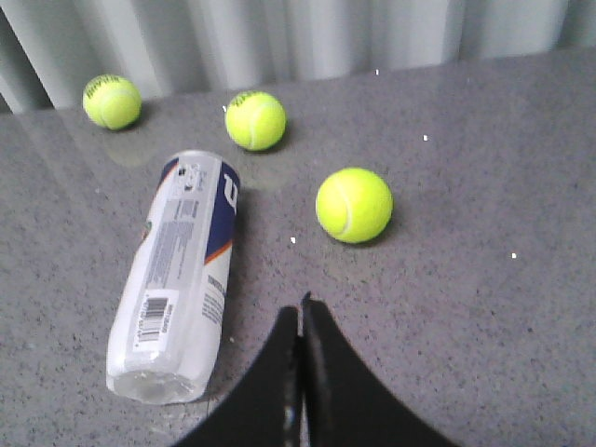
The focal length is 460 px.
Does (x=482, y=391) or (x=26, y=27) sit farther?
(x=26, y=27)

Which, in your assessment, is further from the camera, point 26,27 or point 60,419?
point 26,27

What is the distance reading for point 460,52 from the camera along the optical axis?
2.207 ft

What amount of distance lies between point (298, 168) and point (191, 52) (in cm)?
26.5

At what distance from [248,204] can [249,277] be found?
95mm

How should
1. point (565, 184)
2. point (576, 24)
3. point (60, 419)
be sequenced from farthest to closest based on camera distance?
point (576, 24), point (565, 184), point (60, 419)

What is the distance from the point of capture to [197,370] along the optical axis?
300mm

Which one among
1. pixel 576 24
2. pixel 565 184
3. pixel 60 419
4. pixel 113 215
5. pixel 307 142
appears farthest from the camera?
pixel 576 24

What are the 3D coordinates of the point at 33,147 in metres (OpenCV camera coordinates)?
(-0.334, -0.083, 0.593)

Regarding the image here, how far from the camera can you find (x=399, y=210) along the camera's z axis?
0.442 m

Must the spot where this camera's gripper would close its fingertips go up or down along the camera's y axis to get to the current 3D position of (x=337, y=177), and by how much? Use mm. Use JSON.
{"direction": "up", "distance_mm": 63}

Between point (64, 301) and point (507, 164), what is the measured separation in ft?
1.463

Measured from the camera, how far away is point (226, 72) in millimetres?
653

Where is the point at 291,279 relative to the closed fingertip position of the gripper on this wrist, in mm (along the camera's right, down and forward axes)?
(-7, 26, 280)

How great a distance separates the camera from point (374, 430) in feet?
0.209

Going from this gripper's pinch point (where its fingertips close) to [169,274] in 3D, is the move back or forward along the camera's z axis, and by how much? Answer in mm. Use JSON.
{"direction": "forward", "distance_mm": 210}

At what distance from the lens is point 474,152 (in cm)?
49.3

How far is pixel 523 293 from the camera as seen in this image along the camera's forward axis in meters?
0.364

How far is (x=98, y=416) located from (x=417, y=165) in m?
0.369

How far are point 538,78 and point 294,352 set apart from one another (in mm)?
615

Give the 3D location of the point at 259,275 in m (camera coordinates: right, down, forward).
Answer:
(-0.032, 0.055, 0.405)

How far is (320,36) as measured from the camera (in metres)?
0.619

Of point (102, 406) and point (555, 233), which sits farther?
point (555, 233)

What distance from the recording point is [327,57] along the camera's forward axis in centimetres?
63.7

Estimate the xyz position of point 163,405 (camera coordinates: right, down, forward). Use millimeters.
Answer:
(-95, 139, 333)

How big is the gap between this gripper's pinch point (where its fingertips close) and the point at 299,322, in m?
0.123

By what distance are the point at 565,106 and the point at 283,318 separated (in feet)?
1.819
